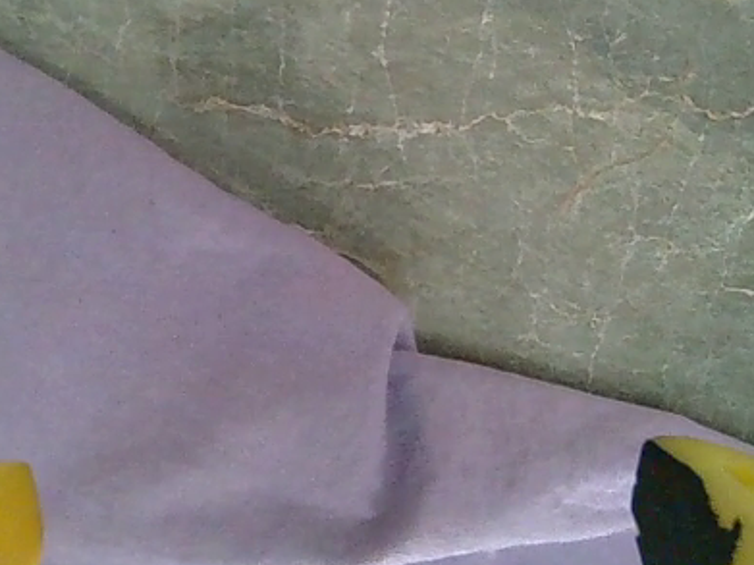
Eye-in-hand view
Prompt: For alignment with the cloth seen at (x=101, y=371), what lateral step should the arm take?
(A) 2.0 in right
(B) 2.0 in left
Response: B

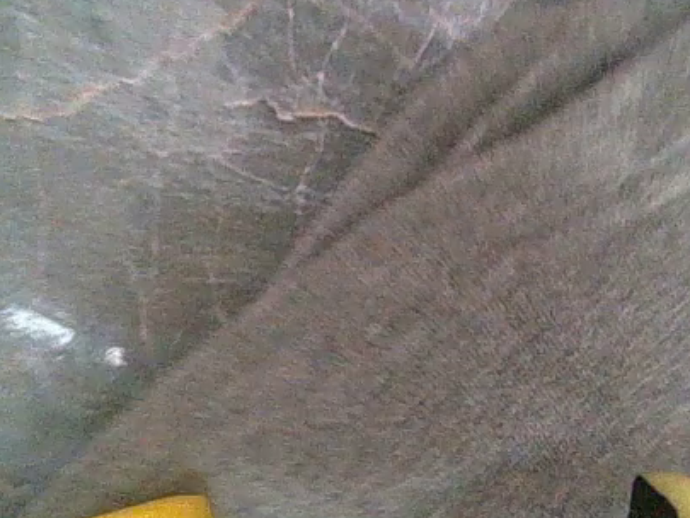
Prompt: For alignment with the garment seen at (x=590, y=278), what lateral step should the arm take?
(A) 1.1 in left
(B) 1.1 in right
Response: B

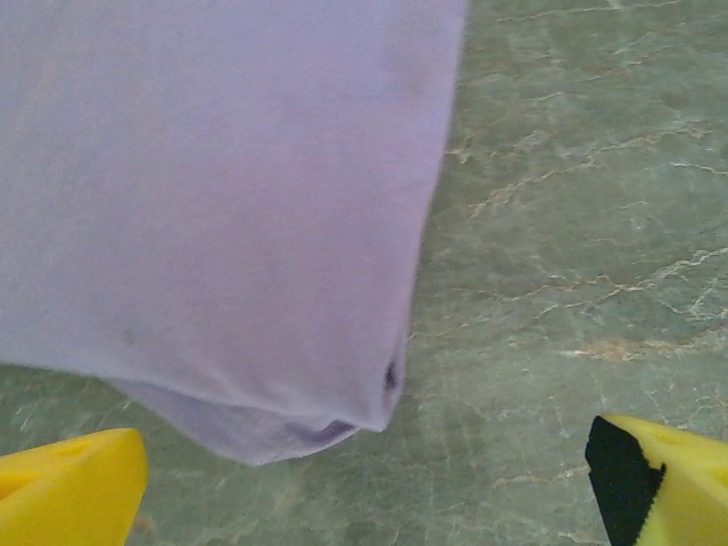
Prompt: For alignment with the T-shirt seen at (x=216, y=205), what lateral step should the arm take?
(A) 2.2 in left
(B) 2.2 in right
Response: A

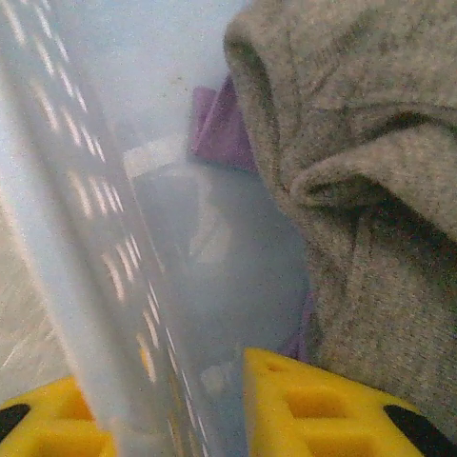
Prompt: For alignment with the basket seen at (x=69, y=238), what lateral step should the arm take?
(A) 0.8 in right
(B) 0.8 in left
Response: B

